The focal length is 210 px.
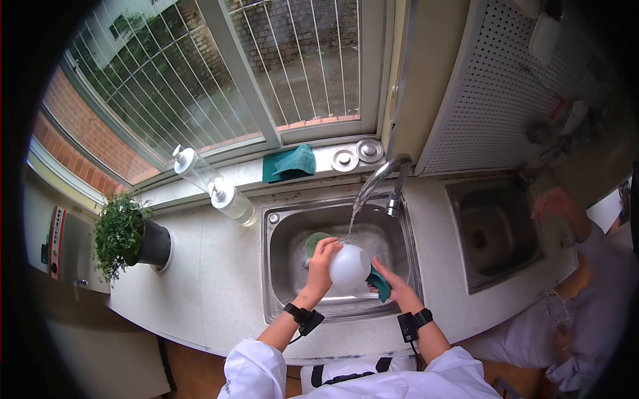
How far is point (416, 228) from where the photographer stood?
625 millimetres

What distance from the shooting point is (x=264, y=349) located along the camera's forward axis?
29.9cm

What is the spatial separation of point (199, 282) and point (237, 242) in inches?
9.26

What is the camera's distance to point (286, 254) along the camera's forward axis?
82.2 cm

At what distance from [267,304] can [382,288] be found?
0.368m

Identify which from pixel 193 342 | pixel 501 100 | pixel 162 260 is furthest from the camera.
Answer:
pixel 162 260

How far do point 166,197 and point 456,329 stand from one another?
3.916ft

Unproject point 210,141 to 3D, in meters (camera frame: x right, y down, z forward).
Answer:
(-0.557, -0.295, 0.749)

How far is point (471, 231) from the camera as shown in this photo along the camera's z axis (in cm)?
78.3

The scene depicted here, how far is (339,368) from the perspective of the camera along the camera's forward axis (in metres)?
0.411

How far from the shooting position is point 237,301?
0.578 metres

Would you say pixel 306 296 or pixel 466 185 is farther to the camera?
pixel 466 185

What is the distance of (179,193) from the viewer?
0.642 meters

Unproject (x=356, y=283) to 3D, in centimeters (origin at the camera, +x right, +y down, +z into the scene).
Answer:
(5.2, 19.1, 48.8)

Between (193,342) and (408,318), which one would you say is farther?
(193,342)

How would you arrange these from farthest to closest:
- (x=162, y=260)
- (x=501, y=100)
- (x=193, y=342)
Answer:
(x=162, y=260)
(x=193, y=342)
(x=501, y=100)

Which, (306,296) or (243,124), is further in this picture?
(243,124)

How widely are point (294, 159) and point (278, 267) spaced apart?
46.5cm

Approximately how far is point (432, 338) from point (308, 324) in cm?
28.6

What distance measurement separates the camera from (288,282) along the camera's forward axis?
754 mm

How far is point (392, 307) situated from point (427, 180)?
444 millimetres

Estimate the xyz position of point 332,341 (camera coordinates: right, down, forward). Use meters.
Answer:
(-0.012, 0.401, 0.519)

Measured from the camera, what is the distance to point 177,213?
72.0cm
